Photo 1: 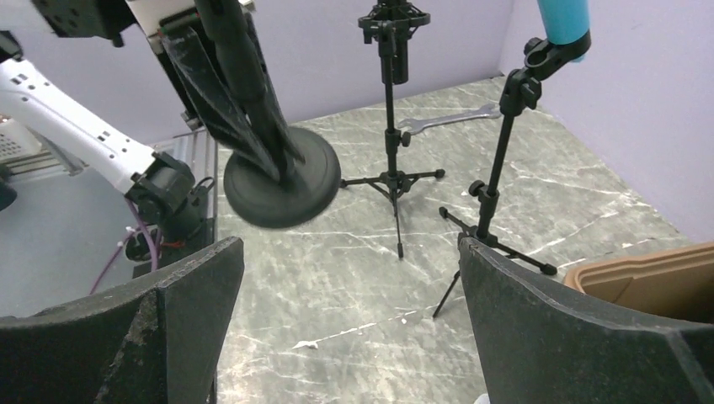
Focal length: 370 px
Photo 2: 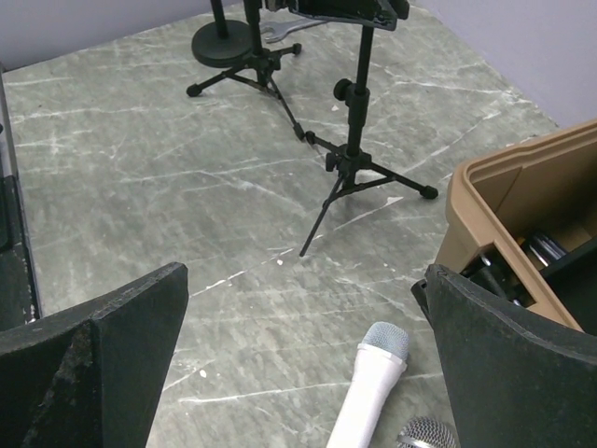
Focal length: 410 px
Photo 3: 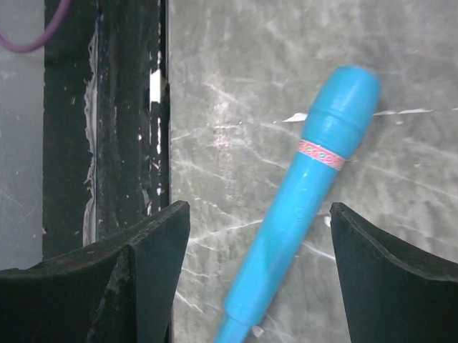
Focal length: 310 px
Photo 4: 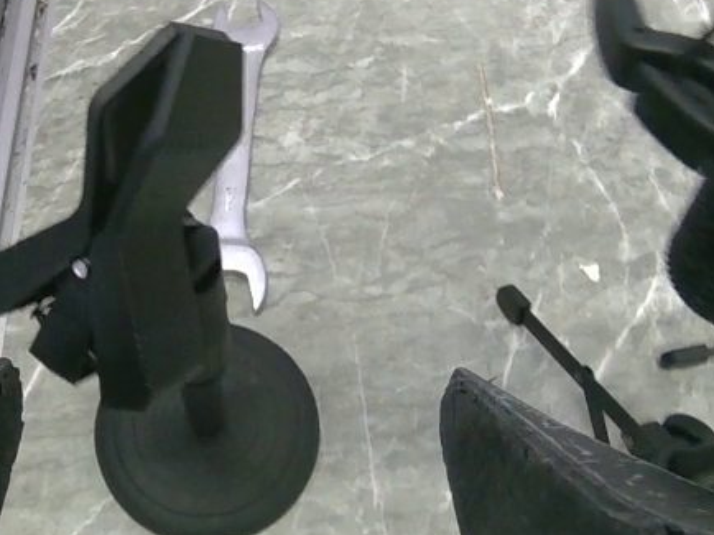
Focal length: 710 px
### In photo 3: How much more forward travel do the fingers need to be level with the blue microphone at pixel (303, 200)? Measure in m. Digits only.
0.044

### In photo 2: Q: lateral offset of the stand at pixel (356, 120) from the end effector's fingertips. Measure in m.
right by 0.041

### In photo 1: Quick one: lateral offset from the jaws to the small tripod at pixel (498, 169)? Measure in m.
right by 0.151

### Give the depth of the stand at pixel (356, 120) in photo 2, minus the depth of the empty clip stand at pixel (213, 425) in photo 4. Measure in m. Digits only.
0.073

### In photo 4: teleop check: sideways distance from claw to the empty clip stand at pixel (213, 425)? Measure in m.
left by 0.017

